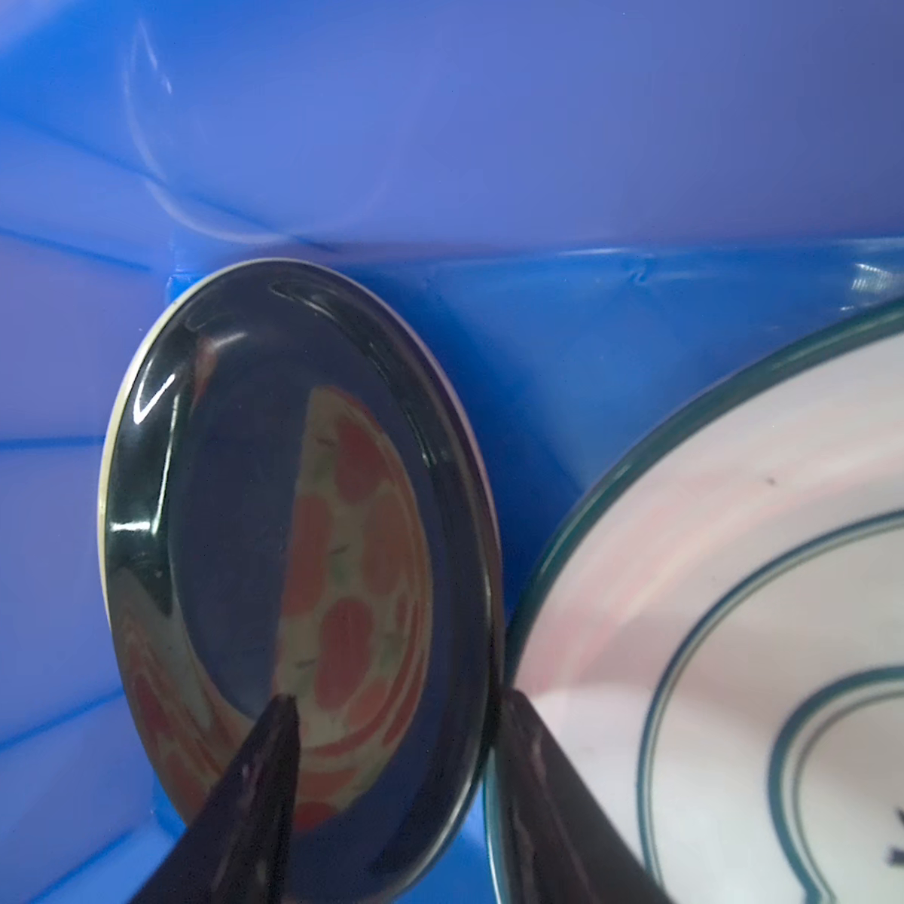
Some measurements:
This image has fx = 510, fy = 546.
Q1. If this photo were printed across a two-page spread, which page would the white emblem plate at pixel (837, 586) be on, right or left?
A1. Right

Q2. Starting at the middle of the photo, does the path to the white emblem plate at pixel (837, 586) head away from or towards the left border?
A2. Away from

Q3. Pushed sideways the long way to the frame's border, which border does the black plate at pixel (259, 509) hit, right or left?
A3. Right

